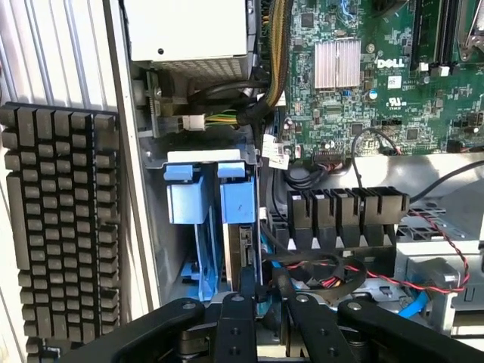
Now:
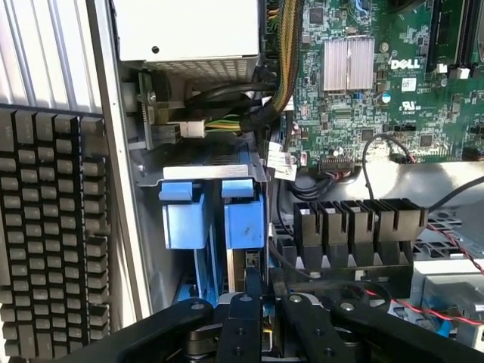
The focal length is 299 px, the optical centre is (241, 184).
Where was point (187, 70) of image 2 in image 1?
[189, 69]
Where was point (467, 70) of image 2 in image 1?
[447, 68]
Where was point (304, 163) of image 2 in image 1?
[298, 156]
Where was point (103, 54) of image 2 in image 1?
[118, 54]
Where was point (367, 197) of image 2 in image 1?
[356, 185]
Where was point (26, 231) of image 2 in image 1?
[44, 219]
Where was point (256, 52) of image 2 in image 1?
[245, 52]
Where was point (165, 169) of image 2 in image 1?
[169, 153]
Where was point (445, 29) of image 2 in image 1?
[425, 30]
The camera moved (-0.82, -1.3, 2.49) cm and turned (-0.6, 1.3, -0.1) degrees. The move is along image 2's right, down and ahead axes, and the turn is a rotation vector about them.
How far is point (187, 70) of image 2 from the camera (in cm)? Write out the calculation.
Same point in image 1: (189, 69)
Lens distortion: small
Without the rotation = (189, 69) rotated by (0.6, -1.3, 0.1) degrees = (182, 65)
Shift in x = 182 − 187 = -5 px, too small to triangulate
Depth by eye ≈ 17.0 cm
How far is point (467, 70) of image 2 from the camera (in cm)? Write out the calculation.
Same point in image 1: (447, 68)
Lens distortion: small
Without the rotation = (447, 68) rotated by (0.6, -1.3, 0.1) degrees = (438, 67)
Shift in x = 438 − 467 = -29 px
Pixels from centre = 438 − 241 = 197 px
Depth = (focal length × move right − pixels from centre × move ahead) ÷ shift = (299 × (-0.82) − 197 × 2.49) ÷ (-29) = (-245.18 − 490.53) ÷ (-29) = -735.71 ÷ (-29) = 25.4 cm
